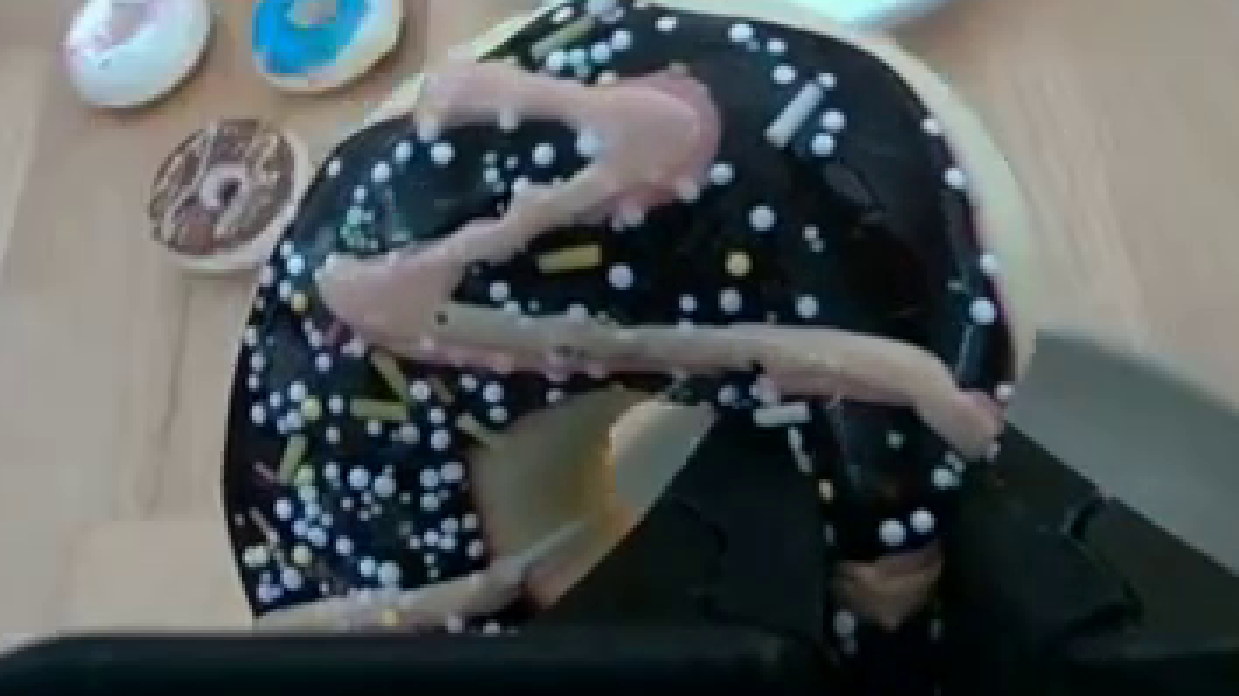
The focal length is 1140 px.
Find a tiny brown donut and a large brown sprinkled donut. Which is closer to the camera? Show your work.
Tiny brown donut: at (232, 169), depth ≈ 32.4 cm
Large brown sprinkled donut: at (677, 201), depth ≈ 8.5 cm
Comparison: 8.5 < 32.4
Answer: large brown sprinkled donut
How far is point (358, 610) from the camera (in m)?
0.097
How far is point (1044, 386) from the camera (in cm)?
25.1
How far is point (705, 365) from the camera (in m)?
0.085
